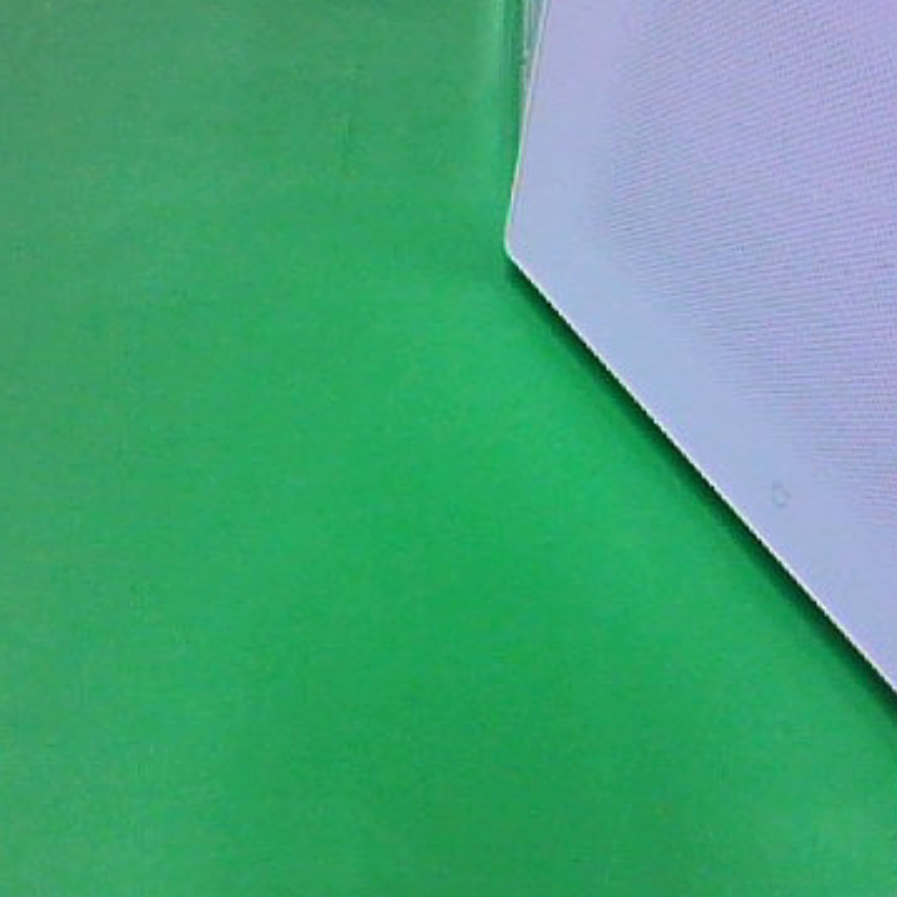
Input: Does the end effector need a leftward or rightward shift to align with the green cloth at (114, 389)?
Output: left
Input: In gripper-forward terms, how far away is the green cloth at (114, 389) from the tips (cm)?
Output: 36.3 cm
